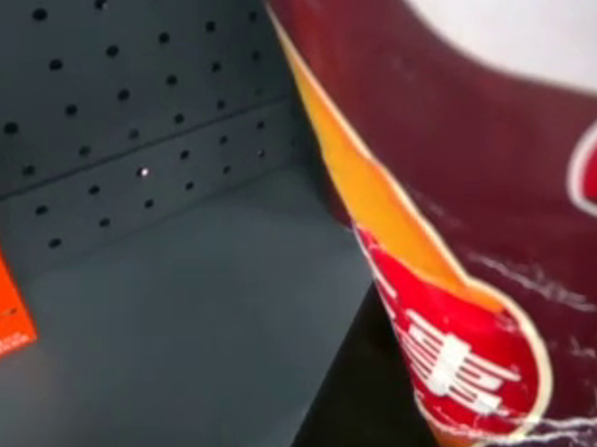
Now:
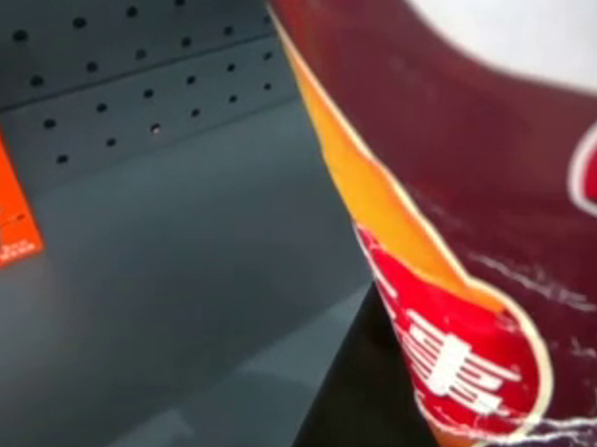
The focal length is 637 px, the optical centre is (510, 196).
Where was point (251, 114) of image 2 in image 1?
[245, 182]
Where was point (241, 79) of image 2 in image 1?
[235, 150]
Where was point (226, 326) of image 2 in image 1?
[225, 412]
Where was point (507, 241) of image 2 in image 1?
on the gripper
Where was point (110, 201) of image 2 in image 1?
[105, 283]
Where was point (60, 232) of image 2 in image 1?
[53, 320]
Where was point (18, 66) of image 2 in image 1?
[9, 157]
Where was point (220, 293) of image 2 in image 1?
[218, 377]
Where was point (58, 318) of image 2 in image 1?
[53, 414]
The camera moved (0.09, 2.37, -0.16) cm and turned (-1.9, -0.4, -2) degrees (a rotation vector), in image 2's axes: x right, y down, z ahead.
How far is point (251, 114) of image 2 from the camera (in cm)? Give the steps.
In image 1: (245, 182)
Lens distortion: small
Corrected for the turn = (245, 182) rotated by (1.9, 0.4, 2) degrees = (251, 152)
Shift in y = 152 - 114 = 38 px
Pixels from centre = 152 - 196 = -44 px
Depth = (focal length * move down - pixels from centre * move ahead) / shift = (637 * 2.37 - (-44) * (-0.16)) / 38 = (1509.69 - 7.04) / 38 = 1502.65 / 38 = 39.5 cm
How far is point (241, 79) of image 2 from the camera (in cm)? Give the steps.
In image 1: (235, 150)
Lens distortion: small
Corrected for the turn = (235, 150) rotated by (1.9, 0.4, 2) degrees = (242, 119)
Shift in y = 119 - 79 = 40 px
Pixels from centre = 119 - 196 = -77 px
Depth = (focal length * move down - pixels from centre * move ahead) / shift = (637 * 2.37 - (-77) * (-0.16)) / 40 = (1509.69 - 12.32) / 40 = 1497.37 / 40 = 37.4 cm
